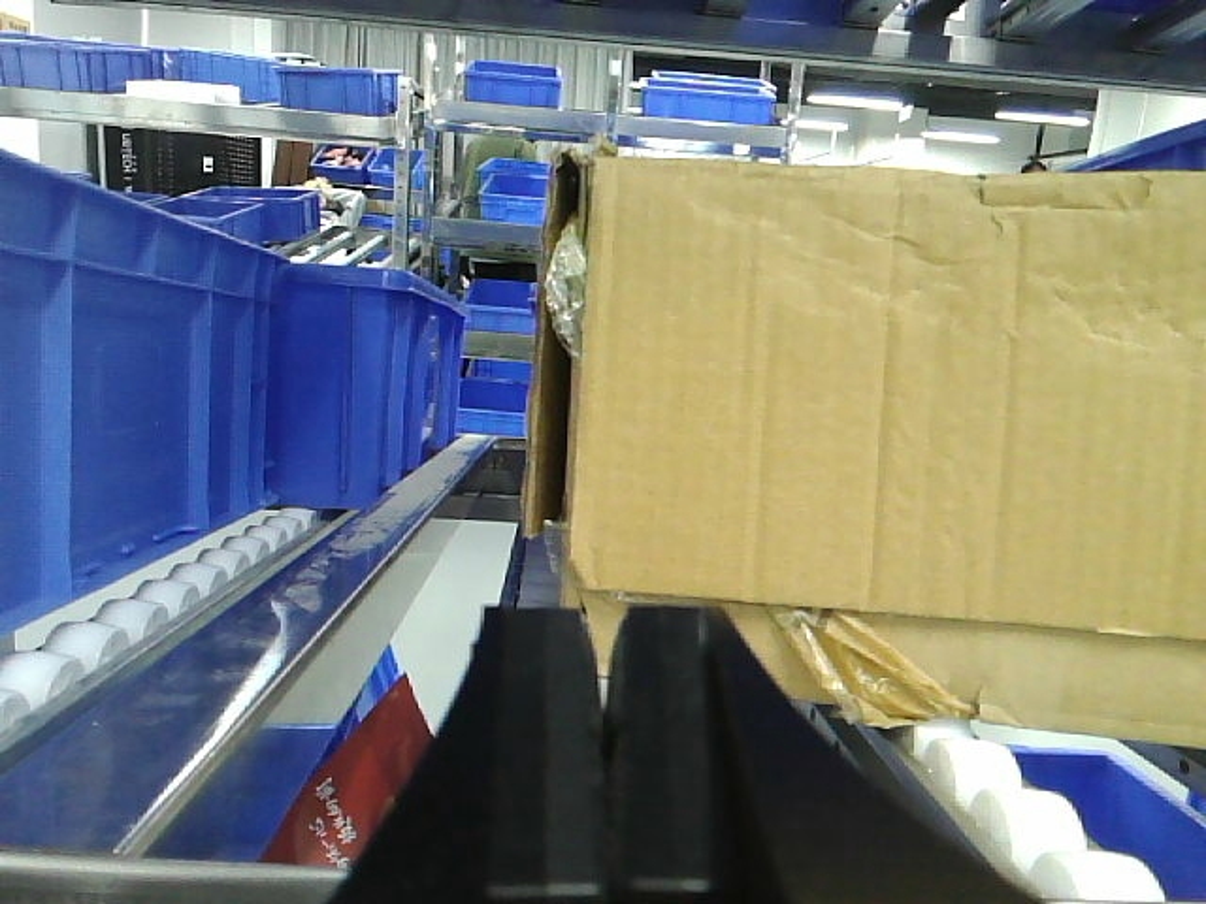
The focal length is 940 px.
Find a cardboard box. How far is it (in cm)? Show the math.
Position in the image: (886, 375)
Edge pixels: (861, 721), (875, 167)
Size in the image = √((875 - 861)² + (721 - 167)²) = 554 px
Real size ≈ 18.9 cm
Distance = focal length · real size / size in the image = 940 · 18.9 / 554 = 32.1 cm
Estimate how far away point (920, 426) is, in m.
0.320
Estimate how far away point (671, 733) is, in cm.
8.9
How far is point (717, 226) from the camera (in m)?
0.325
